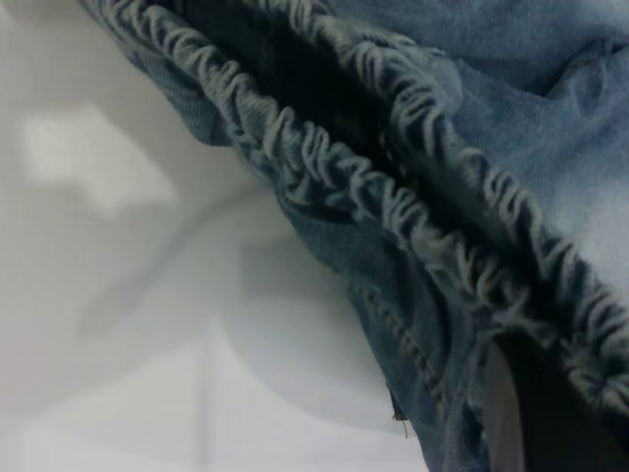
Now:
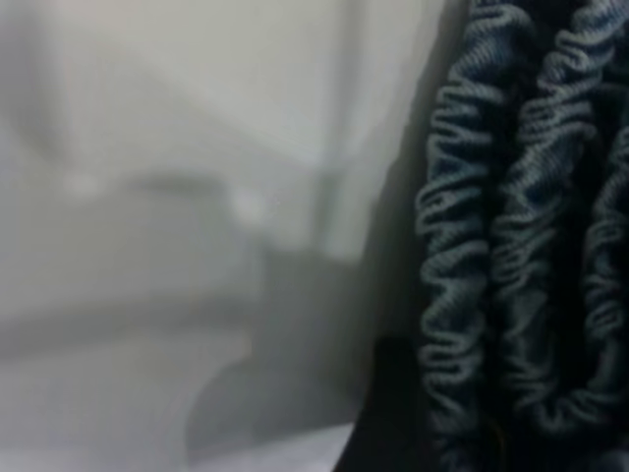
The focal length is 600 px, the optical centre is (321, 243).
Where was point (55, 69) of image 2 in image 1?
out of view
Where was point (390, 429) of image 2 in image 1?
on the gripper
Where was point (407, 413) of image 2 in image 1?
on the gripper
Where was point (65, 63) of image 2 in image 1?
out of view
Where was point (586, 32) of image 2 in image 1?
out of view
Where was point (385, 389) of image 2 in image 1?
on the gripper
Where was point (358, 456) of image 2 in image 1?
on the gripper
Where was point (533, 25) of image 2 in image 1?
out of view
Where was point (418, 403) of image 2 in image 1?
on the gripper
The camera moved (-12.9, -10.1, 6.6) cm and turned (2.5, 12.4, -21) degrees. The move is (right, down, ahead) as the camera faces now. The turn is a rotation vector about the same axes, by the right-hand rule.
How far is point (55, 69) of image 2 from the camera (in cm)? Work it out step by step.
Match in image 1: out of view, so can't triangulate
Depth by eye ≈ 8.5 cm
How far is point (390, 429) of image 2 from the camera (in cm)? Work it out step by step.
Match in image 1: it moves with the camera, so can't triangulate
Depth by eye ≈ 9.2 cm
